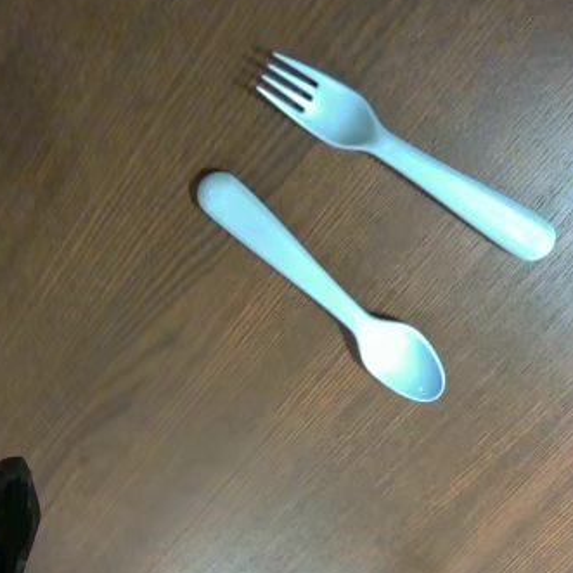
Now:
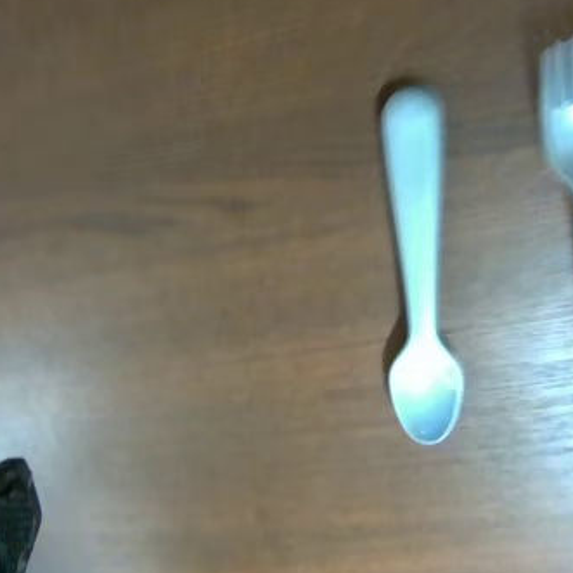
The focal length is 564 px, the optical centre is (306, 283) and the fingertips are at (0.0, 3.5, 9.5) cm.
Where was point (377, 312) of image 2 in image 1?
[321, 332]
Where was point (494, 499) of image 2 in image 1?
[536, 398]
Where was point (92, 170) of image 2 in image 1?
[65, 389]
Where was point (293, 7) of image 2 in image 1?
[95, 191]
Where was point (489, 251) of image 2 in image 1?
[353, 233]
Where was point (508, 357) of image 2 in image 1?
[439, 291]
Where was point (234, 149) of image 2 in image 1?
[137, 304]
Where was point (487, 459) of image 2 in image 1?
[500, 374]
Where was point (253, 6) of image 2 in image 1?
[72, 211]
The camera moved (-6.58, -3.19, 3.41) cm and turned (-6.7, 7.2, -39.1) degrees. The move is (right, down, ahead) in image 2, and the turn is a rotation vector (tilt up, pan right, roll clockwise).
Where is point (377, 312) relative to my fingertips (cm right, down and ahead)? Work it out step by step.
Same point in image 1: (321, 332)
Lens distortion: small
Without the rotation = (321, 332) rotated by (6.7, -7.2, 39.1) degrees = (243, 246)
Disparity in x = 243 - 377 = -134 px
Pixels from centre = 243 - 306 = -63 px
Depth = (focal length * move right - pixels from centre * move ahead) / disparity = (564 * (-6.58) - (-63) * 3.41) / (-134) = (-3711.12 - (-214.83)) / (-134) = -3496.29 / (-134) = 26.1 cm
Right of the camera = (x - centre x) * depth / focal length = (377 - 306) * 26.1 / 564 = 3.3 cm
Down from the camera = (y - centre y) * depth / focal length = (312 - 283) * 26.1 / 564 = 1.3 cm
From the fingertips = (right, down, depth) - fingertips = (3.3, 1.3, 26.1) - (0.0, 3.5, 9.5) = (3.3, -2.2, 16.6) cm
If I closed now, would that point be between the fingertips? no
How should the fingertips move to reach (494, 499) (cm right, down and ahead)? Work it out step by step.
Same point in image 1: (536, 398)
Lens distortion: small
Without the rotation = (536, 398) rotated by (6.7, -7.2, 39.1) degrees = (363, 422)
Disparity in x = 363 - 494 = -131 px
Pixels from centre = 363 - 306 = 57 px
Depth = (focal length * move right - pixels from centre * move ahead) / disparity = (564 * (-6.58) - 57 * 3.41) / (-131) = (-3711.12 - 194.37) / (-131) = -3905.49 / (-131) = 29.8 cm
Right of the camera = (x - centre x) * depth / focal length = (494 - 306) * 29.8 / 564 = 9.9 cm
Down from the camera = (y - centre y) * depth / focal length = (499 - 283) * 29.8 / 564 = 11.4 cm
From the fingertips = (right, down, depth) - fingertips = (9.9, 11.4, 29.8) - (0.0, 3.5, 9.5) = (9.9, 7.9, 20.3) cm
If I closed now, would that point be between the fingertips? no
